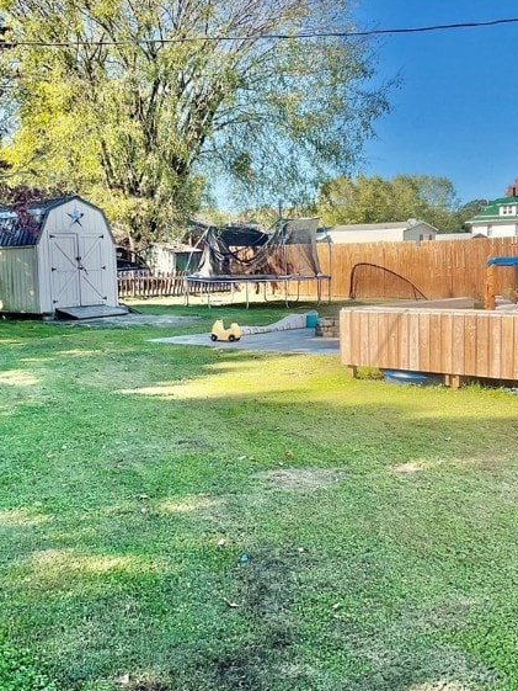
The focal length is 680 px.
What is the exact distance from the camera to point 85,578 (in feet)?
9.09

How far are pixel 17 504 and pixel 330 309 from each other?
1398 cm

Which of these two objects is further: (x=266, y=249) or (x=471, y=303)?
(x=266, y=249)

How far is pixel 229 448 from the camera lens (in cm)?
468

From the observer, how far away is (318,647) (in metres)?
2.26

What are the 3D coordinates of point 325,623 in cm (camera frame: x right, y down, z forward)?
(23, 98, 241)

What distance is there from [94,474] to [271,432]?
1.51 m

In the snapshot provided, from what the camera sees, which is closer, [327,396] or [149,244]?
[327,396]

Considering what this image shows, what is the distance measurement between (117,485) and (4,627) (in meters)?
1.51

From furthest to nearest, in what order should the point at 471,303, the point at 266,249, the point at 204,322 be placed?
the point at 266,249, the point at 204,322, the point at 471,303

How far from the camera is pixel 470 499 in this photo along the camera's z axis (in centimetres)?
363

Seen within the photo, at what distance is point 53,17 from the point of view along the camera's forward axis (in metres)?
19.5

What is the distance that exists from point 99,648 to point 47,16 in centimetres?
2105

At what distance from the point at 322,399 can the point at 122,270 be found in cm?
1694

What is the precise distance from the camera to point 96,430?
518 centimetres

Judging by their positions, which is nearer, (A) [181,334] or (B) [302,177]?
(A) [181,334]

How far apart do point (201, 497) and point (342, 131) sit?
62.0 feet

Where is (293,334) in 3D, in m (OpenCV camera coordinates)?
(0.59, -0.19, 11.56)

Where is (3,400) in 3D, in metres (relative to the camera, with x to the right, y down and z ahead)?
(-2.36, 0.51, 6.26)

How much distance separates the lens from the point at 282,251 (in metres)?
18.0

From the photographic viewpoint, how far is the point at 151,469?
13.8ft

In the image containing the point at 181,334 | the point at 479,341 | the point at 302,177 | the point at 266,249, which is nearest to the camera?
the point at 479,341

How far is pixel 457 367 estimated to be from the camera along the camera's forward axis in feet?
21.5
